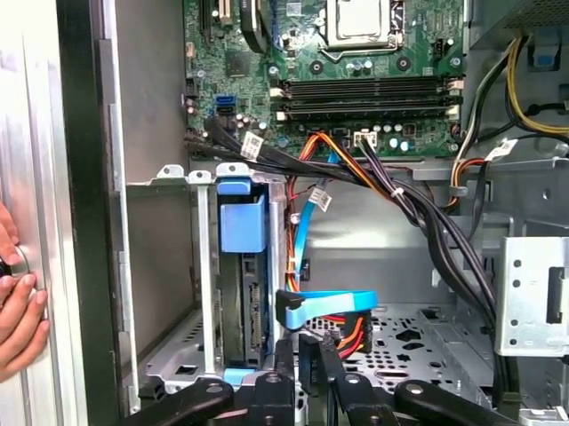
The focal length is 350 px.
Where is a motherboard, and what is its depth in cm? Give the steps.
Location: (285, 70)
Edges: (186, 78), (460, 78)
Apparent size = 460 − 186 = 274 px
Physical size ≈ 23.5 cm
Distance from the camera = focal length × physical size ÷ apparent size = 350 × 23.5 ÷ 274 = 30.0 cm
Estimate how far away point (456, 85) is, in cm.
28.2
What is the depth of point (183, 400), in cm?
9.9
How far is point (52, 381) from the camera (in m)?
0.388
